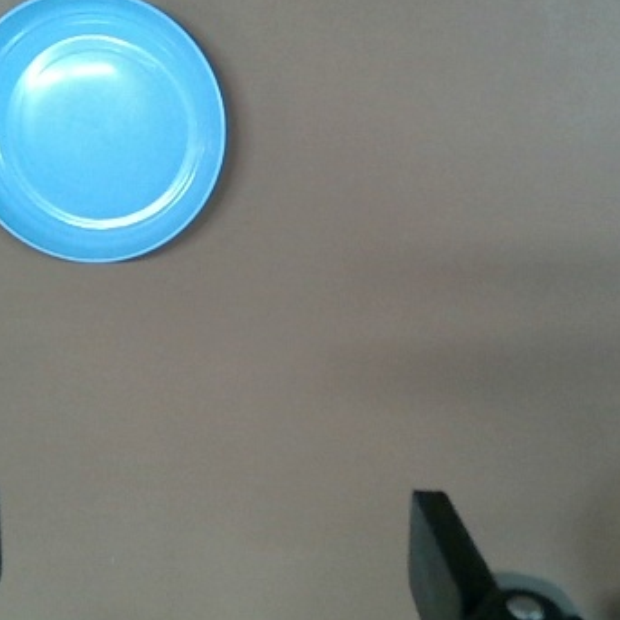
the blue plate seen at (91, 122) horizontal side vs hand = left
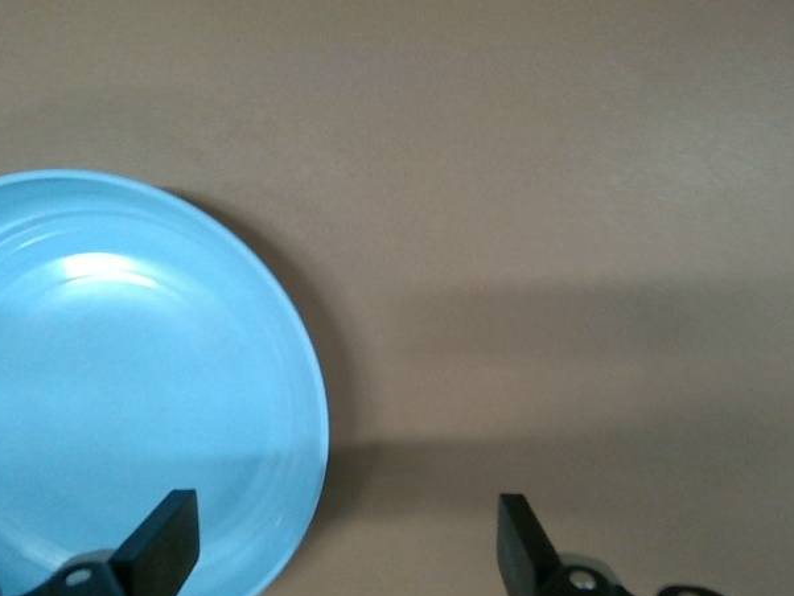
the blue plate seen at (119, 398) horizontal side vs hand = left
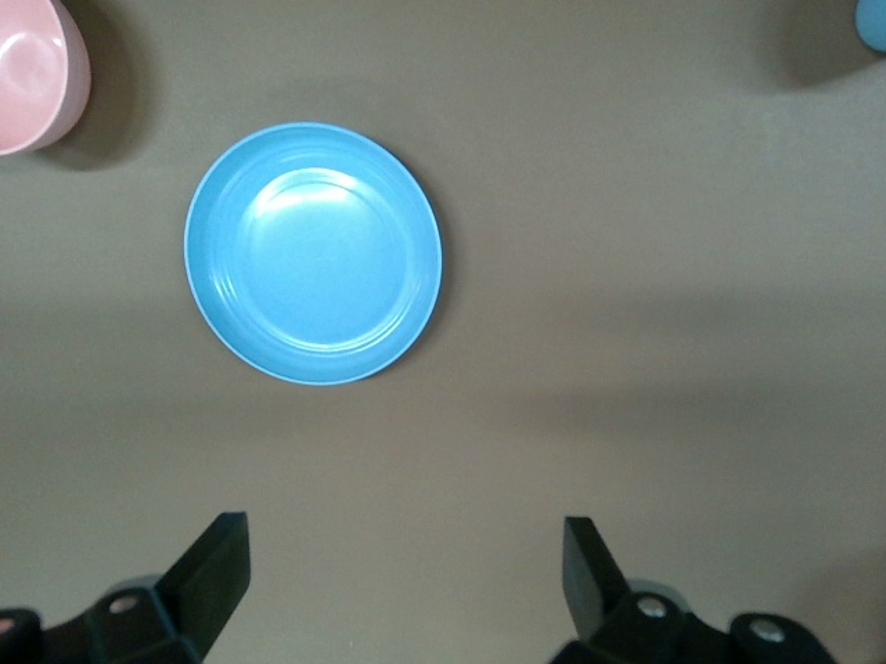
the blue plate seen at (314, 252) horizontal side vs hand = left
